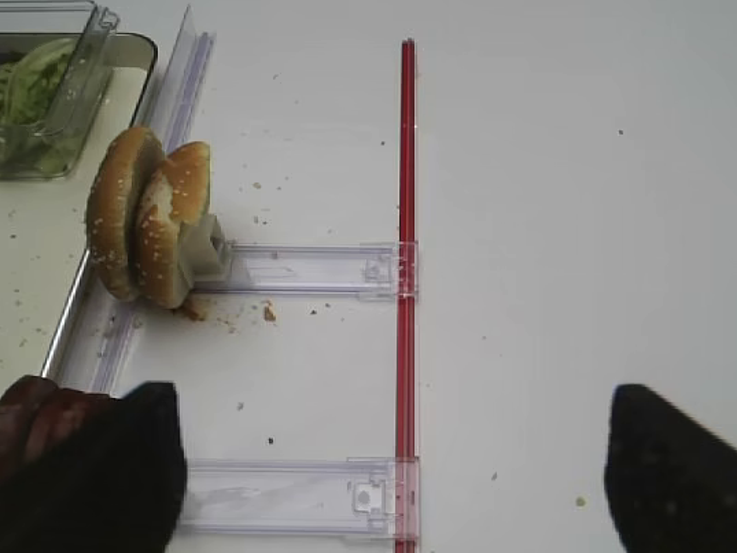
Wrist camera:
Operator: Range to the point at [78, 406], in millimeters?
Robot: The camera is 301 millimeters from the point at [78, 406].
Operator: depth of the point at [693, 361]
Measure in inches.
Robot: Looks like 14.6 inches.
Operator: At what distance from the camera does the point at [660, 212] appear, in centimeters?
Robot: 43.3 centimeters, roughly.
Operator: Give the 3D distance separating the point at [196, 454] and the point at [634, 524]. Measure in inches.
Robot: Best guess: 11.0 inches.
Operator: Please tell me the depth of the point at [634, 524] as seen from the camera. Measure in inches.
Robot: Depth: 4.2 inches.
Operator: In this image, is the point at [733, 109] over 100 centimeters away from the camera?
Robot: No
